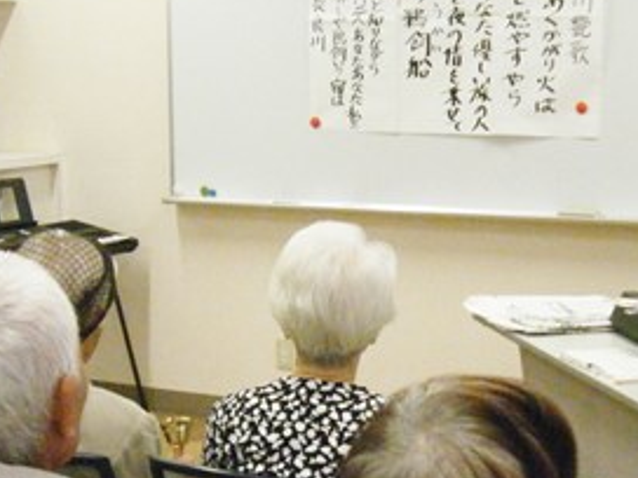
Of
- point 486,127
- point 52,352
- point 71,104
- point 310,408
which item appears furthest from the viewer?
point 71,104

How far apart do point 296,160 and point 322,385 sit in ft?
9.11

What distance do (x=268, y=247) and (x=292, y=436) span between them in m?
2.92

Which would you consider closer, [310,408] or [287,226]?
[310,408]

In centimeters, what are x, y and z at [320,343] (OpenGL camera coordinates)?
(0, -18, -215)

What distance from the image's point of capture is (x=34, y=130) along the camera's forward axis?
5357 millimetres

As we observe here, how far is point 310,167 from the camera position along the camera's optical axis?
188 inches

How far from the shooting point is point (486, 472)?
1.00 meters

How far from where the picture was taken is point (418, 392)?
109cm

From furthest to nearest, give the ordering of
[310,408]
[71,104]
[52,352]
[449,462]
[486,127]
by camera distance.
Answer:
[71,104]
[486,127]
[310,408]
[52,352]
[449,462]

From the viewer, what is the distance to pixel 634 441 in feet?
9.89

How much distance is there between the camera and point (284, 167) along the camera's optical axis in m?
4.82

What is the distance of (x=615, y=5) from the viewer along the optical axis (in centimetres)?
419

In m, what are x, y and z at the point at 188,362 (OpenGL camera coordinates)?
(-0.53, -0.50, -5.14)

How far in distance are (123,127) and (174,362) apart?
0.98m

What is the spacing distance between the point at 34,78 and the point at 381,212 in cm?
167

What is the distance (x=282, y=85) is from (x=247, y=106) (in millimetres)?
175

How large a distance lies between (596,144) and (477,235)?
0.55m

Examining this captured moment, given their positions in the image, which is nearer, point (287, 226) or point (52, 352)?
point (52, 352)

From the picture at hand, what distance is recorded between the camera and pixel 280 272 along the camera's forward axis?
7.20 ft

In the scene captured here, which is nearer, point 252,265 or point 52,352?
point 52,352

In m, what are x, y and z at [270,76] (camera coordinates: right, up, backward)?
(-0.18, 0.61, -4.78)

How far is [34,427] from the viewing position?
50.1 inches
